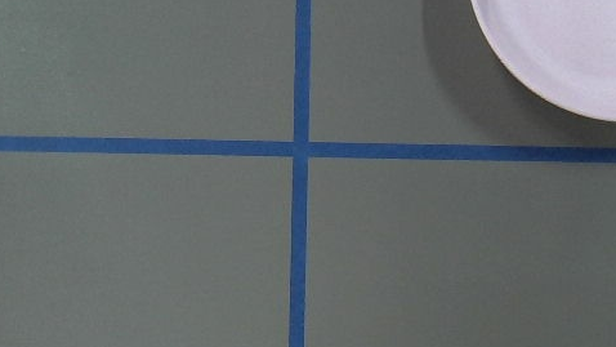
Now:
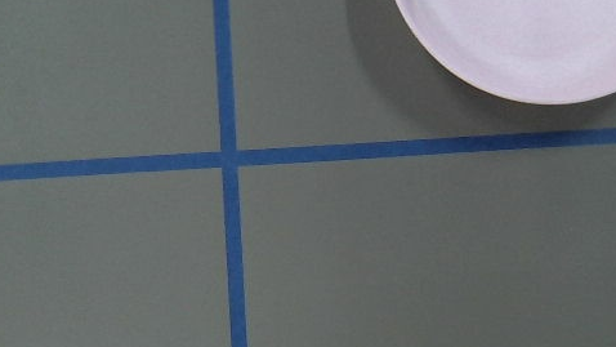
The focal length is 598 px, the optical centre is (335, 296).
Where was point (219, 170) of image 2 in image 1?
[290, 159]
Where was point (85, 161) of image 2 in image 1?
[163, 141]
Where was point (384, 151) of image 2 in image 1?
[450, 154]
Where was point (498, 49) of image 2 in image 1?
[566, 65]
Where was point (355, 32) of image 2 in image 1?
[430, 39]
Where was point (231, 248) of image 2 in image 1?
[296, 235]
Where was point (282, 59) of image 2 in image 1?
[359, 59]
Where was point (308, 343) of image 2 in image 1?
[362, 332]
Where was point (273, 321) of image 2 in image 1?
[331, 308]
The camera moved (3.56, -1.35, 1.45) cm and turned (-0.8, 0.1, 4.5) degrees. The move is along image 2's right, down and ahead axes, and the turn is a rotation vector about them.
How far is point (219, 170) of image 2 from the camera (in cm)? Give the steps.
Match in image 1: (290, 159)
Lens distortion: small
Corrected for the turn = (290, 159) rotated by (0.8, -0.1, -4.5) degrees = (278, 154)
Disparity in x = 278 − 219 = 59 px
Pixels from centre = 278 − 335 = -57 px
Depth = (focal length × move right − pixels from centre × move ahead) / disparity = (598 × 3.56 − (-57) × 1.45) / 59 = (2128.88 − (-82.65)) / 59 = 2211.53 / 59 = 37.5 cm
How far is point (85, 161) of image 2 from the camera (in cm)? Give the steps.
Match in image 1: (163, 141)
Lens distortion: small
Corrected for the turn = (163, 141) rotated by (0.8, -0.1, -4.5) degrees = (149, 146)
Disparity in x = 149 − 85 = 64 px
Pixels from centre = 149 − 335 = -186 px
Depth = (focal length × move right − pixels from centre × move ahead) / disparity = (598 × 3.56 − (-186) × 1.45) / 64 = (2128.88 − (-269.7)) / 64 = 2398.58 / 64 = 37.5 cm
